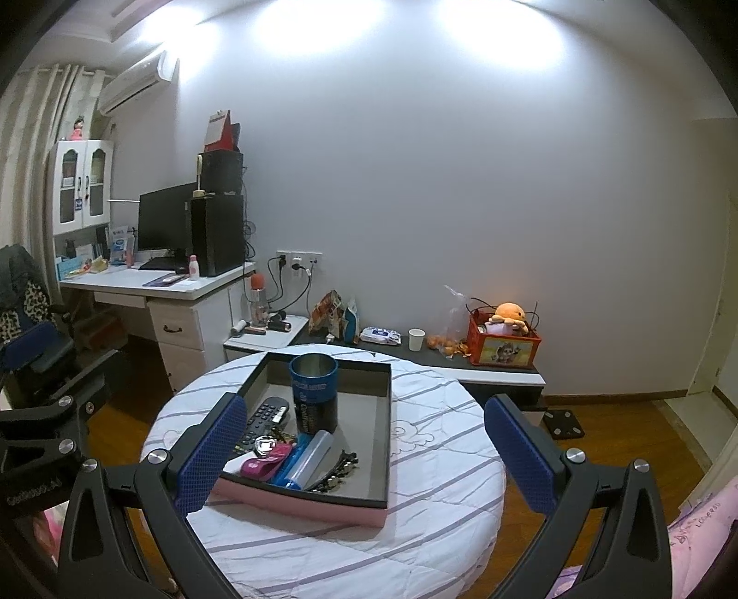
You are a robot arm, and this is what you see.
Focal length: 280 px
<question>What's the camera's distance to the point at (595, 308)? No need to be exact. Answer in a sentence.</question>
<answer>The depth is 49 in.</answer>
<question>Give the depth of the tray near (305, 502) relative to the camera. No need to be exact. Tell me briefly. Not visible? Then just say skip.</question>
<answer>10 in or so.</answer>
